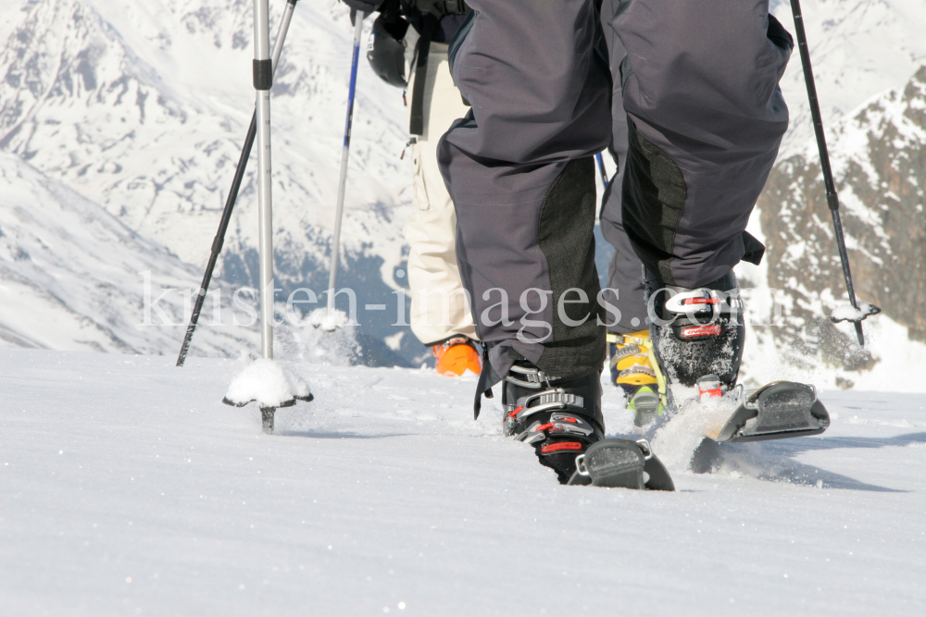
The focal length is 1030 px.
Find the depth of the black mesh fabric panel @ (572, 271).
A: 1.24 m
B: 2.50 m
A: 1.24 m
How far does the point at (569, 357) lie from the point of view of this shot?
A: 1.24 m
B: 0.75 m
A: 1.24 m
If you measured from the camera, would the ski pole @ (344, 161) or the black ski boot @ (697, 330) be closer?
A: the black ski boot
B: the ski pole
A: the black ski boot
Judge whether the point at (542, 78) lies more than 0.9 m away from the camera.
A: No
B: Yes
B: Yes
